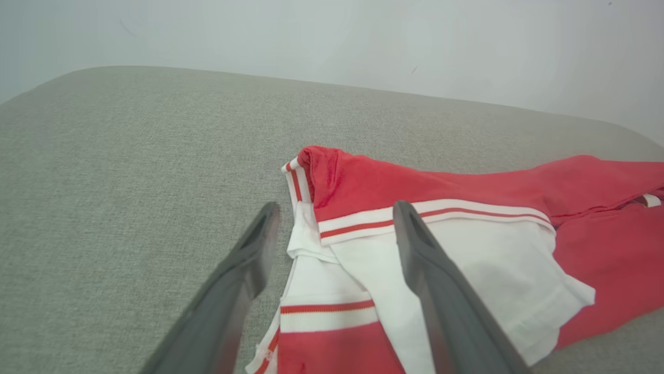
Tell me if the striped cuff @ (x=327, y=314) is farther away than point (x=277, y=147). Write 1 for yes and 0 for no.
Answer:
0
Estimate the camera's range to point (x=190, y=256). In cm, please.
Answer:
Depth: 17.3 cm.
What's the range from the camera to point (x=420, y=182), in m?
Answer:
I'd say 0.201 m.
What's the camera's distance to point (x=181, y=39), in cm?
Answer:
Approximately 57.2 cm.
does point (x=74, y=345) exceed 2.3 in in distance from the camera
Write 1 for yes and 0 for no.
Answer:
1
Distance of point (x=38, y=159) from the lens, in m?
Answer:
I'd say 0.222 m.
